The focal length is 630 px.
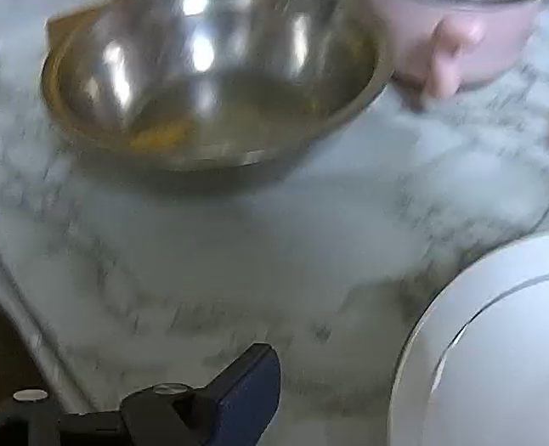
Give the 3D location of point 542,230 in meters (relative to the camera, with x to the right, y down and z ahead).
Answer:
(0.139, 0.005, 0.314)

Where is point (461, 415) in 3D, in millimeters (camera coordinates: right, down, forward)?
(69, 75, 230)

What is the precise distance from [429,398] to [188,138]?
0.700 ft

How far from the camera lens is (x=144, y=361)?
0.901ft

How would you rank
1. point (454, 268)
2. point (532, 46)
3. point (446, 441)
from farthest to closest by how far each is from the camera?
1. point (532, 46)
2. point (454, 268)
3. point (446, 441)

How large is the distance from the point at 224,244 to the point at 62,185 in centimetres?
10.8

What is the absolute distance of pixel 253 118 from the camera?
0.38 meters

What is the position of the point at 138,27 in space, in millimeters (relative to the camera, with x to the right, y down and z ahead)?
(-92, -123, 394)

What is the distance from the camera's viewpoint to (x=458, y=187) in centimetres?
33.9

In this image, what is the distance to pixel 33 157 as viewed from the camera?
371 millimetres

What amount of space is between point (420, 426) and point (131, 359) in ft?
0.42

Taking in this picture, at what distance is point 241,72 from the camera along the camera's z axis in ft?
1.37

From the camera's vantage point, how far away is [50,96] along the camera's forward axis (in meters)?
0.32

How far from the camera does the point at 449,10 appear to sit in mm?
343

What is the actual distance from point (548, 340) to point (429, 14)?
0.20 m

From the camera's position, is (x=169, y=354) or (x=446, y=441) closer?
(x=446, y=441)

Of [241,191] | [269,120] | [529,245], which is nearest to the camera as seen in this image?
[529,245]

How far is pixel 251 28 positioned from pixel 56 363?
0.821 ft

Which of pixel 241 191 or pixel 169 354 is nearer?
pixel 169 354

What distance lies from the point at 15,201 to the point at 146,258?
0.10 m

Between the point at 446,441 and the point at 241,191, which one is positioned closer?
the point at 446,441

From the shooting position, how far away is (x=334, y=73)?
0.38 metres

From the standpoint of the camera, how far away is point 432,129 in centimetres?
37.3
